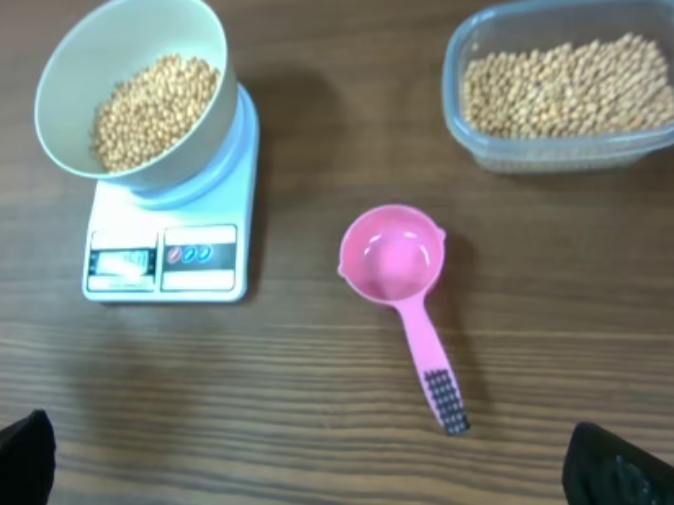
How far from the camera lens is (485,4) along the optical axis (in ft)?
1.538

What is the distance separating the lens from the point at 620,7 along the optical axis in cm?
36.4

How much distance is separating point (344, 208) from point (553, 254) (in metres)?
0.162

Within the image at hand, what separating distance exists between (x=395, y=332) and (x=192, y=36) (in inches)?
11.71

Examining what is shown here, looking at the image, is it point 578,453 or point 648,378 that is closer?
point 578,453

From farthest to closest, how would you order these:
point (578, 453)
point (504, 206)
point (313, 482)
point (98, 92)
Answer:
point (98, 92) > point (504, 206) > point (313, 482) > point (578, 453)

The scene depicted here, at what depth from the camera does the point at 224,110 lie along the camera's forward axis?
0.397 metres

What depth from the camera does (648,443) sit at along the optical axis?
339mm

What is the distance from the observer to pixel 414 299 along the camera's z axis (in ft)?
1.197

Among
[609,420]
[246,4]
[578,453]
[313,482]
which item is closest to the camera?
[578,453]

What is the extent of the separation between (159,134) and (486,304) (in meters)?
0.290

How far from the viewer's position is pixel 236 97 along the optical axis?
42.7 centimetres

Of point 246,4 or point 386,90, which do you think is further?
point 246,4

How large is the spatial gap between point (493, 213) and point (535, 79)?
104mm

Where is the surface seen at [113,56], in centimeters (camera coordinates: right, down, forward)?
(-19.5, -17.2, 45.3)

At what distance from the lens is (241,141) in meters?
0.445

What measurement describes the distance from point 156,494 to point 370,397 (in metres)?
0.181

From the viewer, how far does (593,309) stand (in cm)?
37.1

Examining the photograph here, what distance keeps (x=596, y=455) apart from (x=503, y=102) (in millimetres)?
354

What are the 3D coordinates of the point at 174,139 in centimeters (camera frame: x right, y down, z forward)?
(-13.3, -9.2, 42.7)

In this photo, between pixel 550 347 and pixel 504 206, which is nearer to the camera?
pixel 550 347

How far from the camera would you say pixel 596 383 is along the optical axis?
357 mm

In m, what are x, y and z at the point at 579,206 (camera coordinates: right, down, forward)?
(0.177, -0.033, 0.396)
